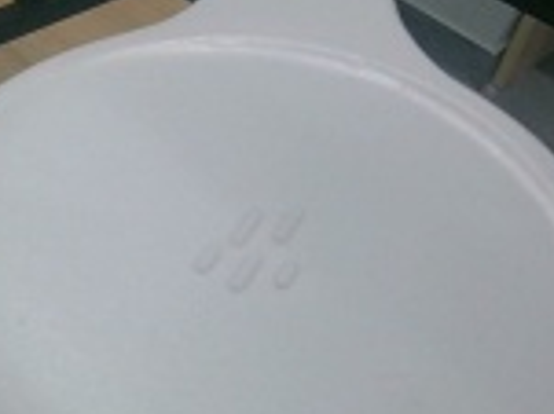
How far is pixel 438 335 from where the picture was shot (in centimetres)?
7.5

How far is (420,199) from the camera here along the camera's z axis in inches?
3.37

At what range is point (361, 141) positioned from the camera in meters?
0.090

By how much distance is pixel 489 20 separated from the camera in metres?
1.729

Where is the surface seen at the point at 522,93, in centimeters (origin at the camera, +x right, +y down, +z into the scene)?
(52.6, -24.7, 187.0)

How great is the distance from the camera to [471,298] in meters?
0.078

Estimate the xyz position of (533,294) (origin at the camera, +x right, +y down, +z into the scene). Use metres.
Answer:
(0.024, 0.008, 0.080)

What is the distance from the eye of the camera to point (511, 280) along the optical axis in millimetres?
81

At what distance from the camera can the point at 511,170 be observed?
0.296 feet

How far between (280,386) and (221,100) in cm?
3.5

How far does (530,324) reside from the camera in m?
0.077

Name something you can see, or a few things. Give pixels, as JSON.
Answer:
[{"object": "round white lid", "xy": [262, 324]}]
